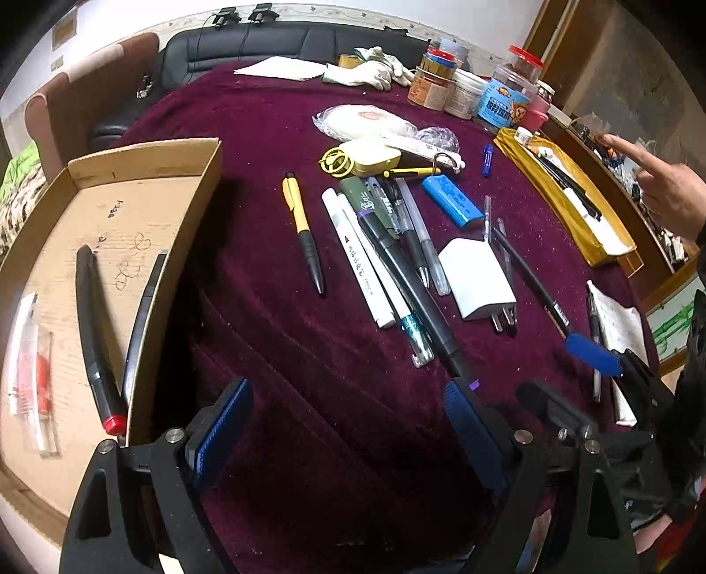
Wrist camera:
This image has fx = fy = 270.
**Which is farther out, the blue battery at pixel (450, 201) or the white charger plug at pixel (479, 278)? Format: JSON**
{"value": "blue battery"}

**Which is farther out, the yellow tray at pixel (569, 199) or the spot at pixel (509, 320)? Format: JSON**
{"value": "yellow tray at pixel (569, 199)"}

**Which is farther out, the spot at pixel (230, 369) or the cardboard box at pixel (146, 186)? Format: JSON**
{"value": "cardboard box at pixel (146, 186)"}

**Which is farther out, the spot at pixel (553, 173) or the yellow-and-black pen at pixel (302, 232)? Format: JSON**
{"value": "spot at pixel (553, 173)"}

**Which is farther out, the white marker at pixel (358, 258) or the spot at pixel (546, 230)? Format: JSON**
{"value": "spot at pixel (546, 230)"}

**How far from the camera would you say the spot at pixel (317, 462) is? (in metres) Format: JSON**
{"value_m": 0.124}

